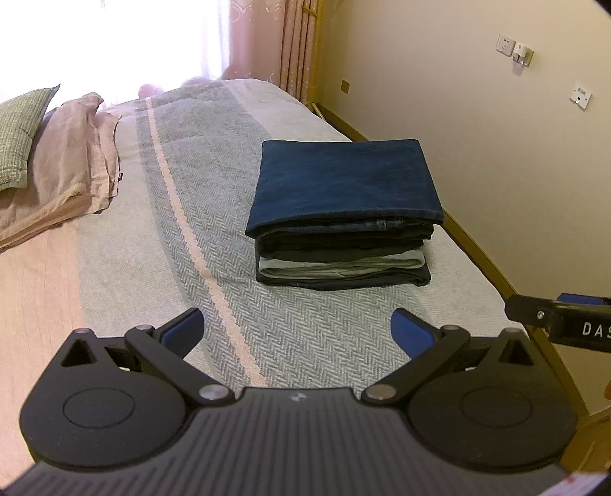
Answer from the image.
Give the pixel coordinates of a bed. Write "unknown" for anything that's not in the picture. -> (126, 244)
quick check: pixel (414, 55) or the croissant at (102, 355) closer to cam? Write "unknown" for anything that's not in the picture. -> unknown
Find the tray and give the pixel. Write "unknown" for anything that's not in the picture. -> unknown
